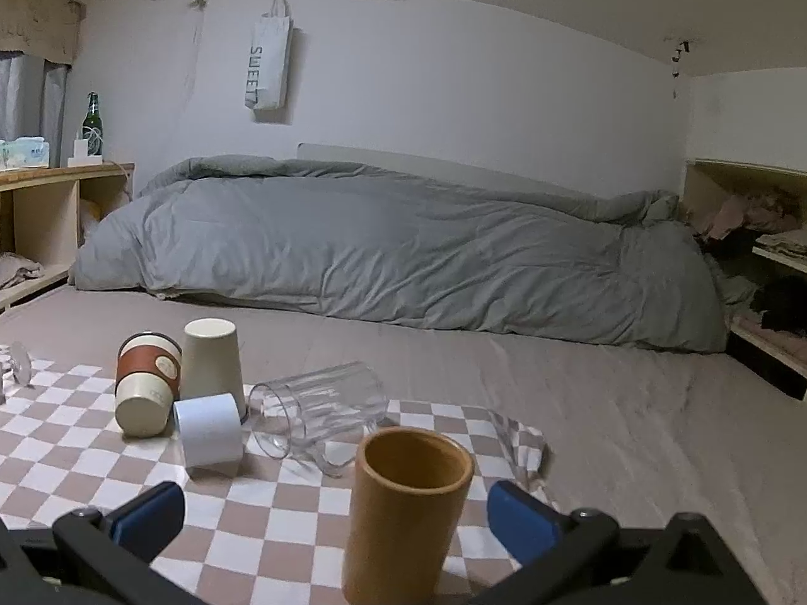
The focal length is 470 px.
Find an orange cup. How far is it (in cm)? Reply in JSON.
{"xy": [409, 515], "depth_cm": 24.7}
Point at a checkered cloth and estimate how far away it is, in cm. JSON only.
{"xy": [34, 455], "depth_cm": 39.5}
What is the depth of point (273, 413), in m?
0.523
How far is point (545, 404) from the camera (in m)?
0.777
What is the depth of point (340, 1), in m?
1.142
